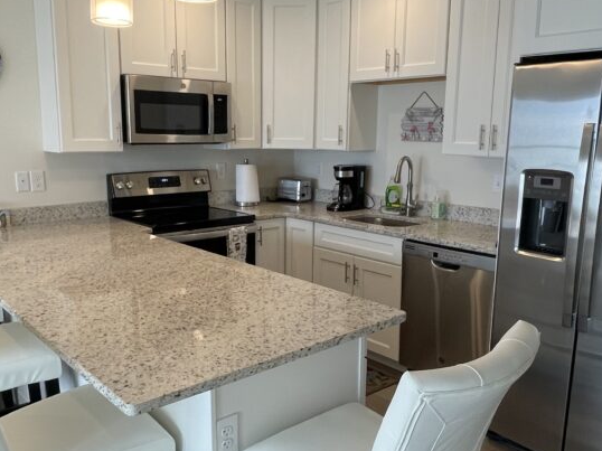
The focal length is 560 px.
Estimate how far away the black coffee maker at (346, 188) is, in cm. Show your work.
Endpoints: (346, 164), (346, 211)
Actual size ≈ 34.0 cm
Apparent size = 211 − 164 = 47 px
Depth = focal length × actual size / apparent size = 560 × 34.0 / 47 = 405.1 cm
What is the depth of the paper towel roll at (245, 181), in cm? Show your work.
Endpoints: (245, 162), (248, 206)
Actual size ≈ 33.6 cm
Apparent size = √((248 − 245)² + (206 − 162)²) = 44 px
Depth = focal length × actual size / apparent size = 560 × 33.6 / 44 = 427.6 cm
